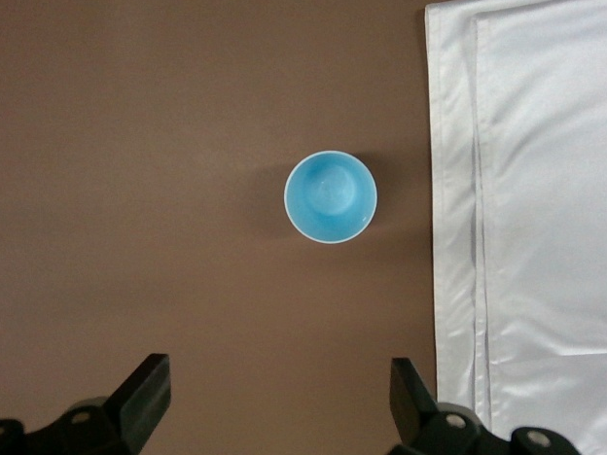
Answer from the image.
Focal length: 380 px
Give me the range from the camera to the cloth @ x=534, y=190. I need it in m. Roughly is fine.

0.37 metres

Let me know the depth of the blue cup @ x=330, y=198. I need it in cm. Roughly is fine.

39 centimetres

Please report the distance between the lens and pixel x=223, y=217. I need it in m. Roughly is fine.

0.40 metres

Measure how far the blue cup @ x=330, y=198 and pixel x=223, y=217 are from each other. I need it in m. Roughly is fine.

0.12 metres

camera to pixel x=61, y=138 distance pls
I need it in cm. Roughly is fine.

40 centimetres

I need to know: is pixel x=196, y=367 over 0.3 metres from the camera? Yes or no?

yes

